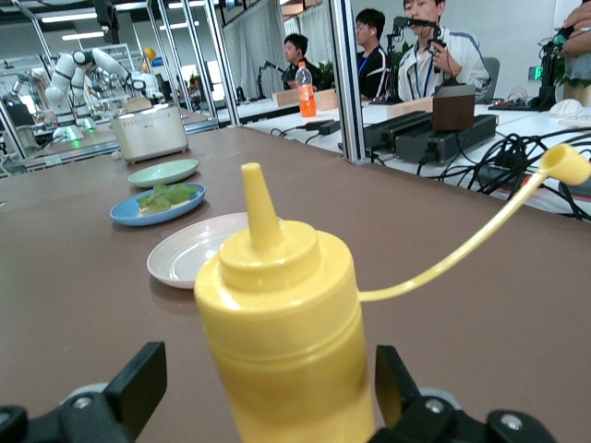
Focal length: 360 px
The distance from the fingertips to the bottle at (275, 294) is 6 cm.
